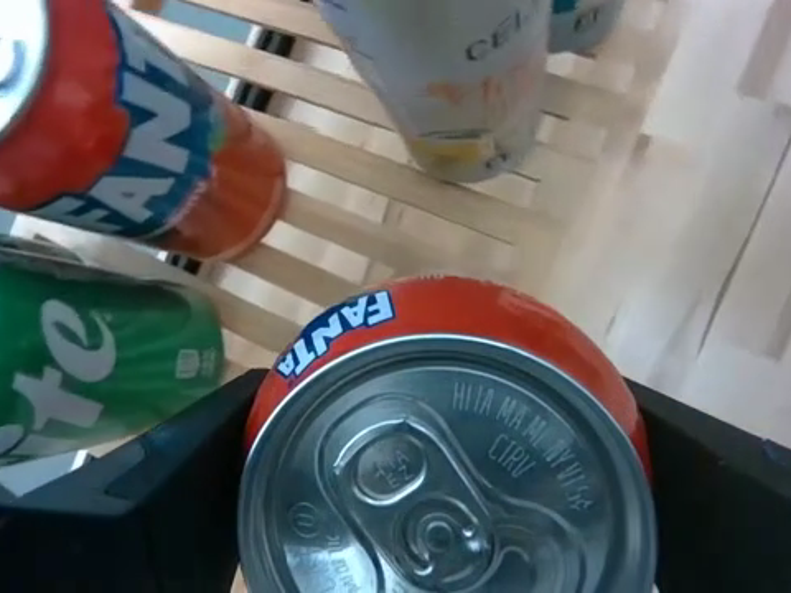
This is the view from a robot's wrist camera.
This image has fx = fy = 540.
Which side of the Sprite can located at (28, 354) needs a block so the orange can located at (447, 470) can't slide sideways into it, right or left, from the camera's view?
Answer: Right.
A robot must reject the incorrect claim about distance to the camera. Which does it reject: the orange can located at (447, 470) is nearer or the Sprite can located at (28, 354) is nearer?
Answer: The Sprite can is nearer.
Which edge of the Sprite can located at (28, 354), left or right as the camera sees it, should a person grab to hold it at the end farthest from the gripper?
Answer: Left.
